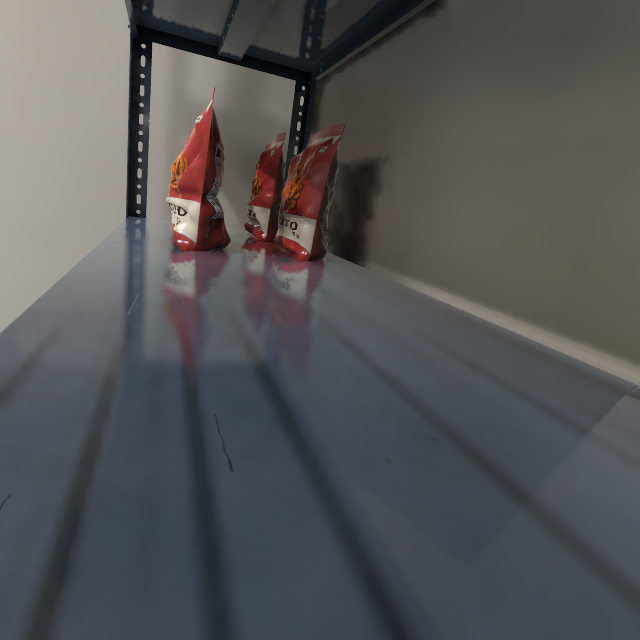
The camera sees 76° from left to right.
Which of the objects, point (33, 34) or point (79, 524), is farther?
point (33, 34)

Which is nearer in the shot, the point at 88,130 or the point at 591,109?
the point at 591,109

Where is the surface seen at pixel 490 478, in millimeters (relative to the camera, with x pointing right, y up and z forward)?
(63, -58, 151)

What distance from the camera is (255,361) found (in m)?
0.225

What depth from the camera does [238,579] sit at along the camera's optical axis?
96 mm

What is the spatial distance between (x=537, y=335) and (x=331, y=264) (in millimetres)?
347

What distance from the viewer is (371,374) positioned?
0.232 metres

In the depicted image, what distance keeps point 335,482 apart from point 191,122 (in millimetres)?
1158

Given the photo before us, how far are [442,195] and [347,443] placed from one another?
1.473 ft

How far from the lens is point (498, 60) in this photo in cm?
44.8

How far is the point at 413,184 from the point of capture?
1.942 ft

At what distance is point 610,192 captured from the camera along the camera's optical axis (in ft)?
1.080

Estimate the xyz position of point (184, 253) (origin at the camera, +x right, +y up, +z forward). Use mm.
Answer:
(-180, 88, 546)

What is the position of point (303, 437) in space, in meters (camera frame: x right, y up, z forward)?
(-0.006, -0.045, 0.159)

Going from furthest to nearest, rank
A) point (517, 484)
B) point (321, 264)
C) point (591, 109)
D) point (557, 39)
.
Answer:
point (321, 264) > point (557, 39) > point (591, 109) > point (517, 484)

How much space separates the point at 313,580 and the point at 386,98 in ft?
2.389

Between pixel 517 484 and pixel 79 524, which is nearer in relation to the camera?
pixel 79 524

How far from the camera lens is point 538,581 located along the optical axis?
109 millimetres

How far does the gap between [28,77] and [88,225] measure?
342 millimetres

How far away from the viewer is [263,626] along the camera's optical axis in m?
0.086

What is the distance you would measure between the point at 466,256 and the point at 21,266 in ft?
3.594

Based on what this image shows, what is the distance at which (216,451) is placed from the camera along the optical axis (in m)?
0.142

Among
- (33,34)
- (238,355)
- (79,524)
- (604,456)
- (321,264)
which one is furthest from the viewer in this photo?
(33,34)
